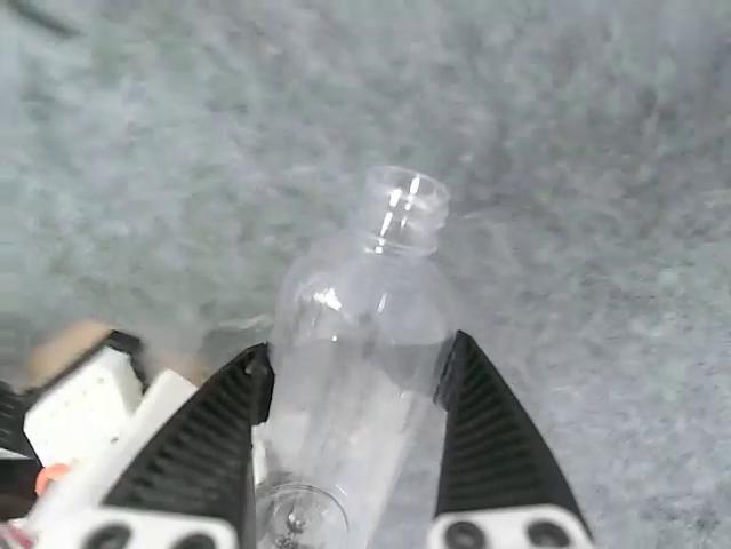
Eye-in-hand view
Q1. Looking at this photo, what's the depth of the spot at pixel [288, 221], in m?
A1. It's about 0.205 m away.

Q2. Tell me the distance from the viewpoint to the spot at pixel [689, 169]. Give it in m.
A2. The camera is 0.193 m from the spot at pixel [689, 169].

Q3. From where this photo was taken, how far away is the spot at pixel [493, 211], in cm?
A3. The camera is 20.2 cm from the spot at pixel [493, 211].

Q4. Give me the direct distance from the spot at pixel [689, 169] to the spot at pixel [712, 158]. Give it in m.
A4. The distance is about 0.009 m.

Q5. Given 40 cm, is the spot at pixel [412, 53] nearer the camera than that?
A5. yes

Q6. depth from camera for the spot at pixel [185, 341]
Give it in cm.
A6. Maybe 22.9 cm.

